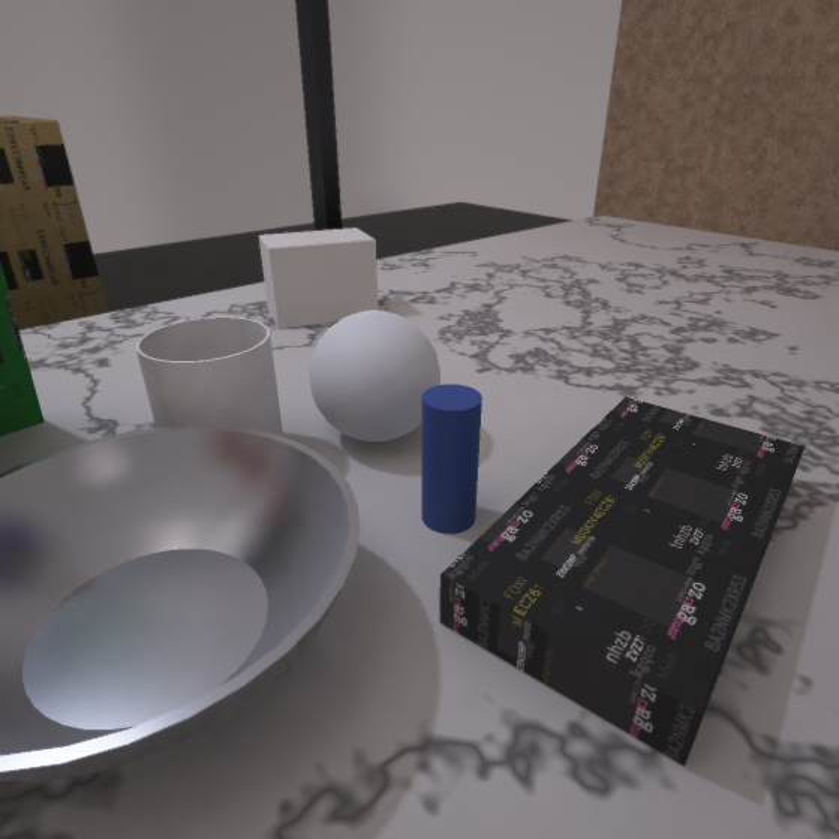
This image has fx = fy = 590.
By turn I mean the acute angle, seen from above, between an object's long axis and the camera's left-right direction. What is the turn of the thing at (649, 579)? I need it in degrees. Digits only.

52

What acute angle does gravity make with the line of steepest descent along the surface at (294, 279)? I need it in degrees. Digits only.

0

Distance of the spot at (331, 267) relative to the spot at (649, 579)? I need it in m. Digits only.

0.30

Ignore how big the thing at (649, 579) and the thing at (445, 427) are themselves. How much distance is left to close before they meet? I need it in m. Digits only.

0.02

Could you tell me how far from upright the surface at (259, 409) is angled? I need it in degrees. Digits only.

0

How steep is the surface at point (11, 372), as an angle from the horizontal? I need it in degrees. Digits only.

75

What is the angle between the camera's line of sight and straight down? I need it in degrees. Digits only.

61

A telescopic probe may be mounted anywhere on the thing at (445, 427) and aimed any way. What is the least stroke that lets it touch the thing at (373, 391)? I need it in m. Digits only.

0.03

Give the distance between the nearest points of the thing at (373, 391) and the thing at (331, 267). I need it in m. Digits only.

0.13

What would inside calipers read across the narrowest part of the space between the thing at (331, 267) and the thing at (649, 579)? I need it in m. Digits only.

0.21

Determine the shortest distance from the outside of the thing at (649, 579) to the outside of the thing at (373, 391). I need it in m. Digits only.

0.06

